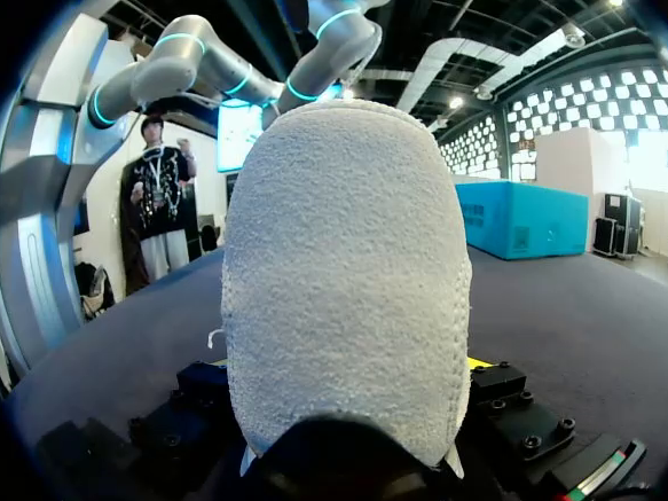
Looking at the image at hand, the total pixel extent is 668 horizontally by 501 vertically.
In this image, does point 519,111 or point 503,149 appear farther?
point 503,149

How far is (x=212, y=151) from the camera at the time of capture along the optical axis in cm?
367.3

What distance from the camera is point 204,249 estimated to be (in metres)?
2.972

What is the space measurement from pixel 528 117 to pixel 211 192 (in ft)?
21.650

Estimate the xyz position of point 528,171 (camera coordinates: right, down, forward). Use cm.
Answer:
(424.9, -185.0, 384.7)

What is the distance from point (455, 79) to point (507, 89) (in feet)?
4.336

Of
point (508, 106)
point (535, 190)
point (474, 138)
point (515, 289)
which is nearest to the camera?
point (515, 289)

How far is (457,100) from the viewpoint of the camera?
15.511ft

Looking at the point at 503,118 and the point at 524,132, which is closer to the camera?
the point at 524,132

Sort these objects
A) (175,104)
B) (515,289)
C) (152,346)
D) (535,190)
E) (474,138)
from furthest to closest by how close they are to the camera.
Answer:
(474,138)
(175,104)
(535,190)
(515,289)
(152,346)

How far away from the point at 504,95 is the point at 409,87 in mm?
2533

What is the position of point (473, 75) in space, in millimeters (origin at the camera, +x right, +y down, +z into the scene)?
(3061, -4112, 3735)

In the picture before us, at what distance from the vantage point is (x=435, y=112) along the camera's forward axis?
19.094 feet

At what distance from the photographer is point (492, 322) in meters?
0.175

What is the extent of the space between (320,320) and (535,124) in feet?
19.787

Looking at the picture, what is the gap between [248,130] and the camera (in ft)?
5.518

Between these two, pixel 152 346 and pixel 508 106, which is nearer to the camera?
pixel 152 346

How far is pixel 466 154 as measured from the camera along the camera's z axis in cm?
573.6

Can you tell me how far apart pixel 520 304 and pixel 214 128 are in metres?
4.757

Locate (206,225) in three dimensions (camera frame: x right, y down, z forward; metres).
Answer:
(-1.874, -0.387, 3.192)

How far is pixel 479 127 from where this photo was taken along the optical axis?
5173 millimetres

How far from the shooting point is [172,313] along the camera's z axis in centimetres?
23.2

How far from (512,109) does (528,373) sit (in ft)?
21.537
